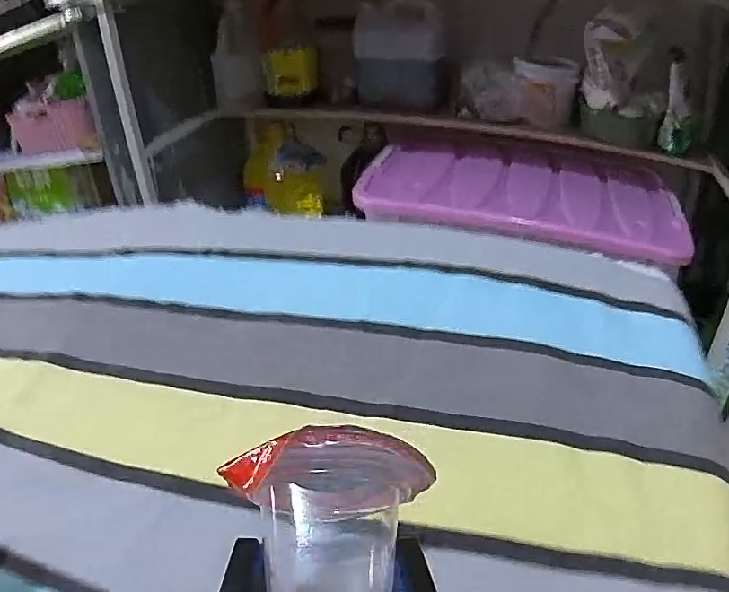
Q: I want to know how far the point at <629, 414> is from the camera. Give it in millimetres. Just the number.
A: 202
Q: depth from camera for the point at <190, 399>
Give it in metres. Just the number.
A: 0.218
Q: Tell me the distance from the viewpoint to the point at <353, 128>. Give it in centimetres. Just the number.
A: 111.3
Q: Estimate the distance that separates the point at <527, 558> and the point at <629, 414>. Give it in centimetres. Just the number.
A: 8.3
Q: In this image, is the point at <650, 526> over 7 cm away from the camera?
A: yes
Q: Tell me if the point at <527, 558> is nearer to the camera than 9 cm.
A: no
